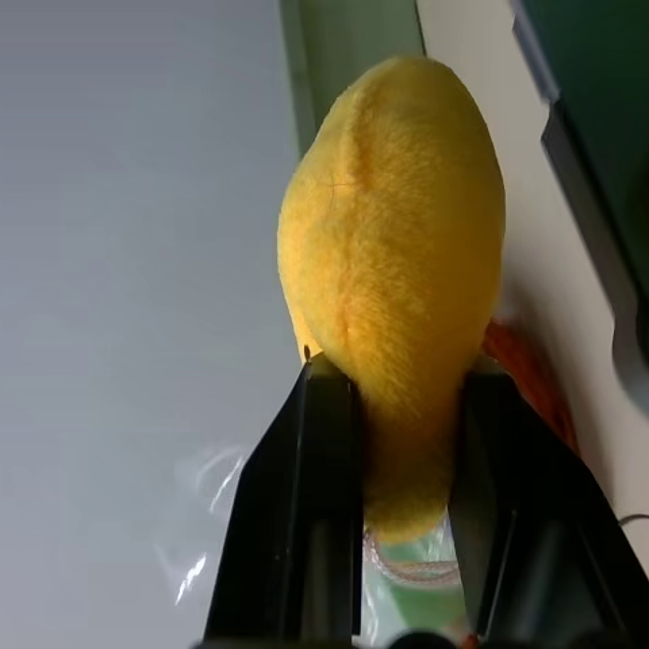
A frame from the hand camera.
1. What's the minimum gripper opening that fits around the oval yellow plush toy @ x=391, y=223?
roughly 3.2 cm
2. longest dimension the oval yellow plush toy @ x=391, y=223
roughly 7.9 cm
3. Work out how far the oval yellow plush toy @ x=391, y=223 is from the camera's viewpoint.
roughly 7.5 cm
